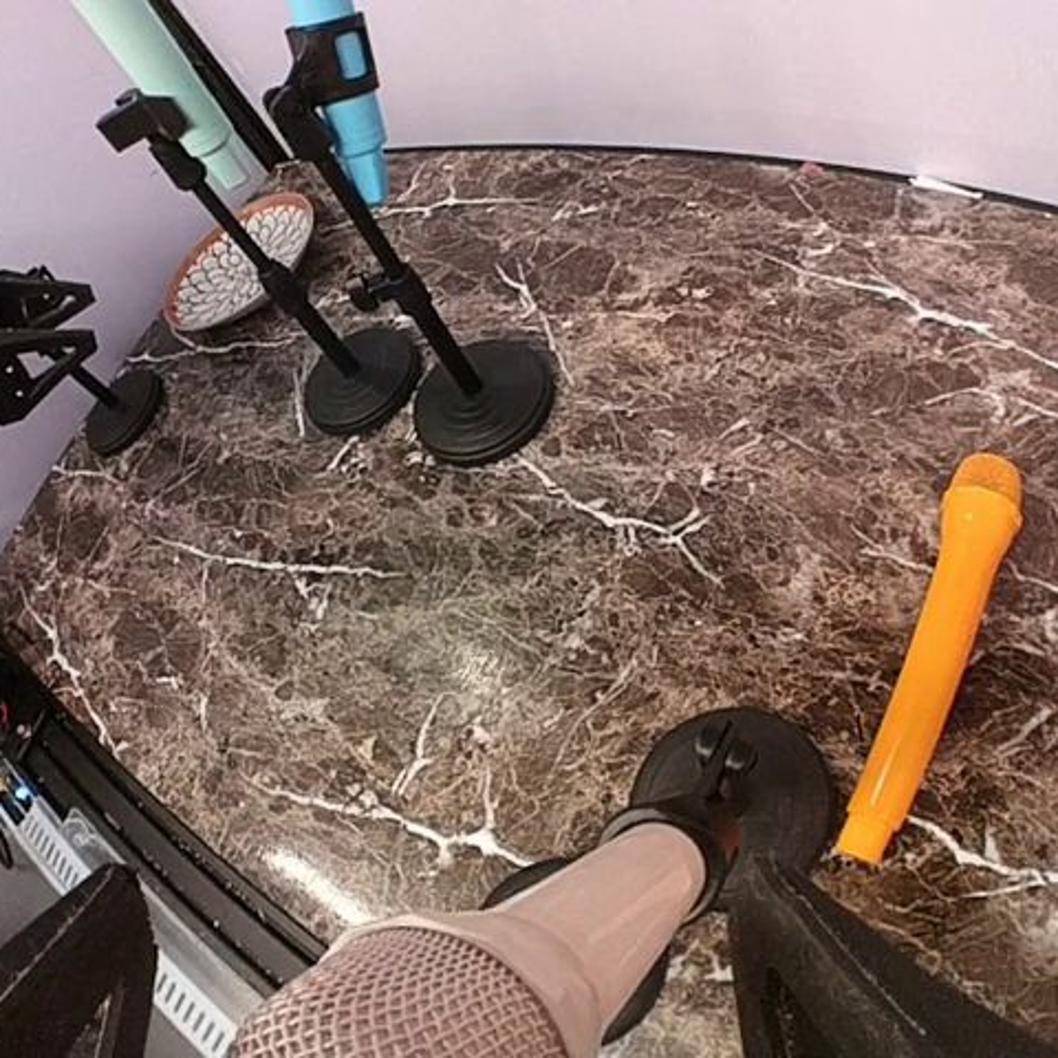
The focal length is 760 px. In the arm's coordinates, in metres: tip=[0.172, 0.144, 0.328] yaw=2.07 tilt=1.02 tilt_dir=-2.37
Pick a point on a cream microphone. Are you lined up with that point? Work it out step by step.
Cream microphone: at (532, 975)
Where the gripper would land if lowered vertically: (484, 915)
Offset right in the picture ≈ 0.009 m
Offset up in the picture ≈ -0.009 m
Picture right, in the arm's axes = (cos(yaw), sin(yaw)) = (cos(2.07), sin(2.07)) = (-0.479, 0.878)
Picture up, in the arm's axes = (-sin(yaw), cos(yaw)) = (-0.878, -0.479)
Move = offset right · picture right + offset up · picture up = 0.009 · (-0.479, 0.878) + (-0.009) · (-0.878, -0.479) = (0.004, 0.012) m
Target = tip + move = (0.172, 0.144) + (0.004, 0.012) = (0.176, 0.156) m
Distance to move = √(0.004² + 0.012²) = 0.013 m
Lined up (within 0.02 m)? 0.013 < 0.02, so yes
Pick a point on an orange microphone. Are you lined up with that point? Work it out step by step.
Orange microphone: at (981, 512)
Where the gripper would land if lowered vertically: (484, 915)
Offset right in the picture ≈ 0.194 m
Offset up in the picture ≈ 0.173 m
Picture right, in the arm's axes = (cos(yaw), sin(yaw)) = (cos(2.07), sin(2.07)) = (-0.479, 0.878)
Picture up, in the arm's axes = (-sin(yaw), cos(yaw)) = (-0.878, -0.479)
Move = offset right · picture right + offset up · picture up = 0.194 · (-0.479, 0.878) + 0.173 · (-0.878, -0.479) = (-0.245, 0.087) m
Target = tip + move = (0.172, 0.144) + (-0.245, 0.087) = (-0.073, 0.231) m
Distance to move = √((-0.245)² + 0.087²) = 0.260 m
Lined up (within 0.02 m)? 0.260 ≥ 0.02, so no
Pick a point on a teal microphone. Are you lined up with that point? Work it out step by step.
Teal microphone: at (159, 67)
Where the gripper would land if lowered vertically: (484, 915)
Offset right in the picture ≈ -0.172 m
Offset up in the picture ≈ 0.400 m
Picture right, in the arm's axes = (cos(yaw), sin(yaw)) = (cos(2.07), sin(2.07)) = (-0.479, 0.878)
Picture up, in the arm's axes = (-sin(yaw), cos(yaw)) = (-0.878, -0.479)
Move = offset right · picture right + offset up · picture up = -0.172 · (-0.479, 0.878) + 0.400 · (-0.878, -0.479) = (-0.269, -0.343) m
Target = tip + move = (0.172, 0.144) + (-0.269, -0.343) = (-0.097, -0.199) m
Distance to move = √((-0.269)² + (-0.343)²) = 0.436 m
Lined up (within 0.02 m)? 0.436 ≥ 0.02, so no
